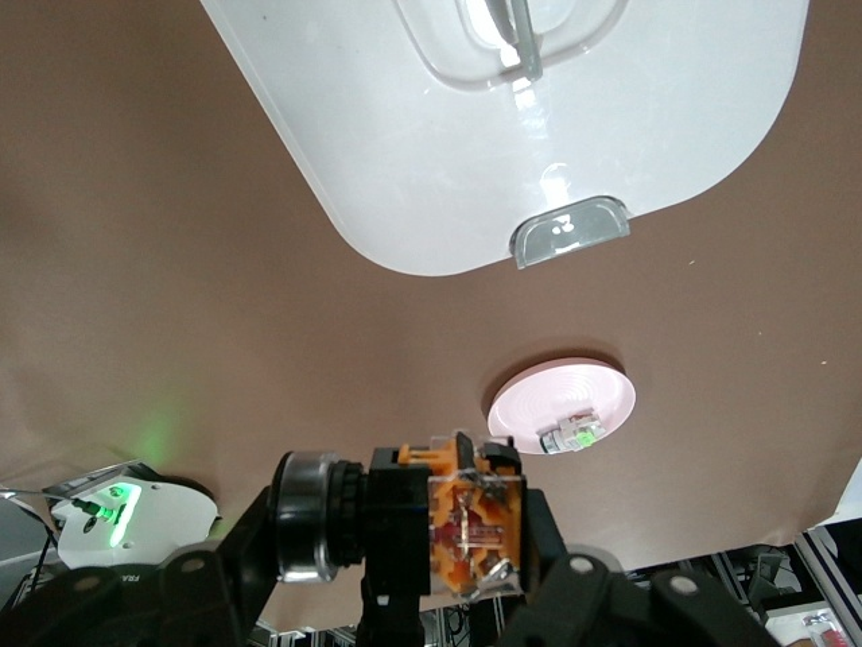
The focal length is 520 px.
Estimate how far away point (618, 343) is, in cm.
59.4
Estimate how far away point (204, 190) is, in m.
0.417
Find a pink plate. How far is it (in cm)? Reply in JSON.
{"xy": [555, 390], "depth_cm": 63.1}
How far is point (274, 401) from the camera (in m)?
0.610
